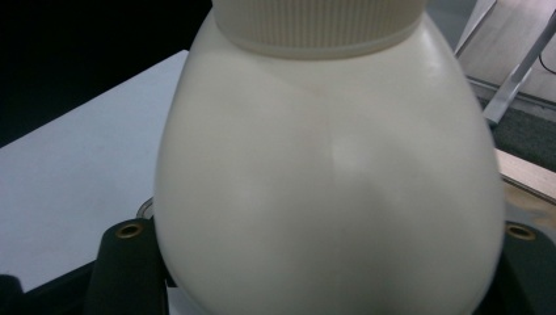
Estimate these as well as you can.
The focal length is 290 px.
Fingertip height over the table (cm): 11.9
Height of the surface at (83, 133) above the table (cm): 0.0
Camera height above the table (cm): 21.0
